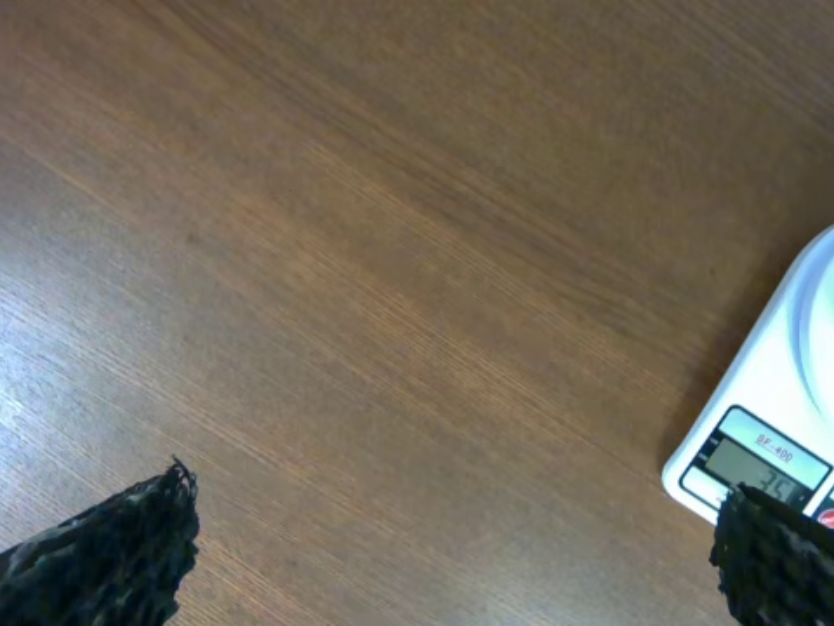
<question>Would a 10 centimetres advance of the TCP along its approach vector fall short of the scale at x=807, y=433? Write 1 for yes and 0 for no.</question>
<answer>1</answer>
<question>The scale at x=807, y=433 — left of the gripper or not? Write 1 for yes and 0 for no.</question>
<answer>0</answer>
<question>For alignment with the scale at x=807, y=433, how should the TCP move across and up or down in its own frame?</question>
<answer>18.7 centimetres to the right and 12.2 centimetres down</answer>
